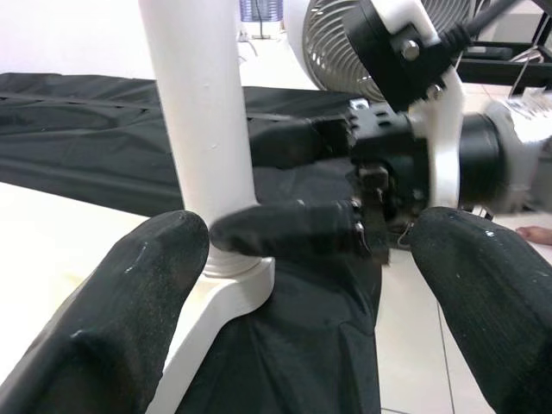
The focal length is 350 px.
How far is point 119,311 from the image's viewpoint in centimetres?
5.9

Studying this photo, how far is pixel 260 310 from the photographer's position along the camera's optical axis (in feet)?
0.69

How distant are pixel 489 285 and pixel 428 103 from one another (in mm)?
91

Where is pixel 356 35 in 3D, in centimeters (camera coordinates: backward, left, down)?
(-12.6, -2.7, -6.4)

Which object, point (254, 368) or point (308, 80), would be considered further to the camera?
point (308, 80)

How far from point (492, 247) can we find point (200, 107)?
12.0 cm

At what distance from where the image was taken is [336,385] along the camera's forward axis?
17.8cm

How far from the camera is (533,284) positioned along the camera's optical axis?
0.198 ft

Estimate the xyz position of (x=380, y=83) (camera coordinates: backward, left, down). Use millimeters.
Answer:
(-132, -38, -48)

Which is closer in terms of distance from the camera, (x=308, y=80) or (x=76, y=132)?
(x=76, y=132)

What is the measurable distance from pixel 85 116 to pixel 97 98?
2.68 inches

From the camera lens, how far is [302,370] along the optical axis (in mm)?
182

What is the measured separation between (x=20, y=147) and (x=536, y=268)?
0.43 m

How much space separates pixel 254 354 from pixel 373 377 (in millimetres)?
63

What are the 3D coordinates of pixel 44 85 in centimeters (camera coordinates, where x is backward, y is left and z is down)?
(-49.9, 34.6, -18.2)

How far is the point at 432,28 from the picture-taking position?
0.12 meters

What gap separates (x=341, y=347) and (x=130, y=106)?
0.40 metres

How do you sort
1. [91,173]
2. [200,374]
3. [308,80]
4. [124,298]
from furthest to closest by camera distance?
[308,80] > [91,173] > [200,374] > [124,298]

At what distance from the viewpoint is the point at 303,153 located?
21.0cm

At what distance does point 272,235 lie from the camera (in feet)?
0.52

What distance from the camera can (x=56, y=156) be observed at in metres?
0.34

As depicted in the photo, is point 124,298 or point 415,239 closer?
point 124,298

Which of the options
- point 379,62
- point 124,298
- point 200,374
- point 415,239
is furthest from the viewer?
point 200,374
